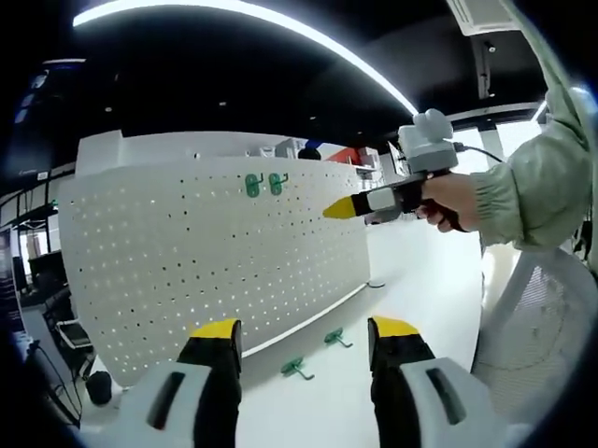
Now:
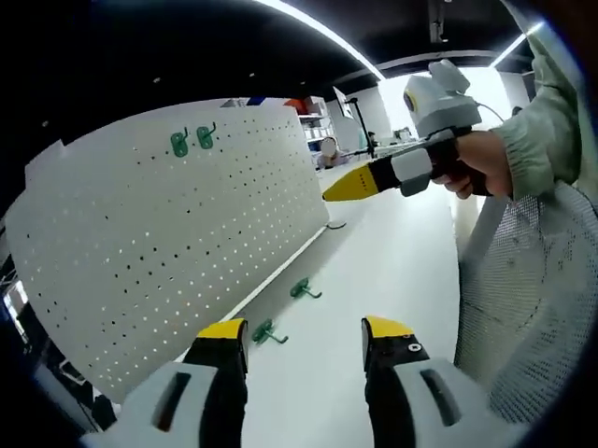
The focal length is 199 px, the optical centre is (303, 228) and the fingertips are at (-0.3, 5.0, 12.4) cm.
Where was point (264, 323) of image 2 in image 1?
[294, 360]
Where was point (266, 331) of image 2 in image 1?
[295, 367]
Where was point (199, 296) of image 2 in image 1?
[223, 315]
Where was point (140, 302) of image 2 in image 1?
[165, 303]
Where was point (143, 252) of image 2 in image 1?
[182, 260]
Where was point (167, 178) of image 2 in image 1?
[233, 213]
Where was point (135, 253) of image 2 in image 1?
[174, 258]
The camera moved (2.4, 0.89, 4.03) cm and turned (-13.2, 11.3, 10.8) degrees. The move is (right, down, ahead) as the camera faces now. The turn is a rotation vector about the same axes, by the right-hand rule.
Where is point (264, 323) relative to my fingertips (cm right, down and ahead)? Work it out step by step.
Match in image 1: (294, 360)
Lens distortion: too large to triangulate
Depth ≈ 27.1 cm
Right of the camera ≈ -5.9 cm
Down from the camera ≈ 14.4 cm
Offset = (right, down, depth) - fingertips = (-5.9, 14.4, 27.1) - (-0.3, 5.0, 12.4) = (-5.6, 9.4, 14.7) cm
Between the fingers? no
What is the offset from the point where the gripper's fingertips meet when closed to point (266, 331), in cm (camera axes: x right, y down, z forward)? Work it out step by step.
Match in image 1: (295, 367)
Lens distortion: too large to triangulate
Depth ≈ 26.3 cm
Right of the camera ≈ -5.4 cm
Down from the camera ≈ 15.4 cm
Offset = (right, down, depth) - fingertips = (-5.4, 15.4, 26.3) - (-0.3, 5.0, 12.4) = (-5.1, 10.4, 13.9) cm
Between the fingers? no
